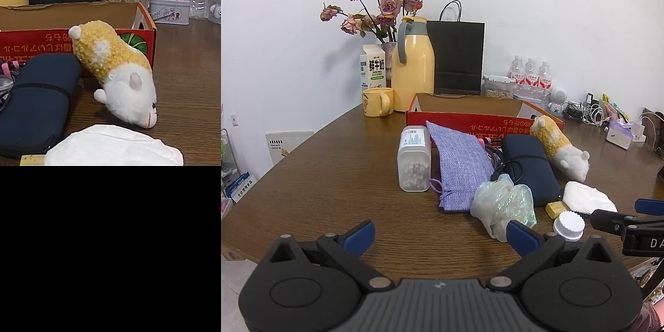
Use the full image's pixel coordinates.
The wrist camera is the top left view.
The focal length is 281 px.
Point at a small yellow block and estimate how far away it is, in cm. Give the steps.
Pixel: (32, 162)
Edge pixels: (19, 162), (44, 164)
Size in pixels = √((44 - 19)² + (164 - 162)²) = 25 px
Actual size ≈ 2.1 cm
Distance from the camera = focal length × actual size / size in pixels = 281 × 2.1 / 25 = 23.6 cm
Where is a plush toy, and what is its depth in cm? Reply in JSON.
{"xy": [120, 77], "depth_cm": 27.1}
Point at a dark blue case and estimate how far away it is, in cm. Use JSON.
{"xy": [36, 103], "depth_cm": 26.2}
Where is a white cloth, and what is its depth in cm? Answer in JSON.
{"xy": [115, 165], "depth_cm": 21.7}
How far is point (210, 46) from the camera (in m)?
0.519
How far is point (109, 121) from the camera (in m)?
0.295
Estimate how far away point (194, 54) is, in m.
0.473
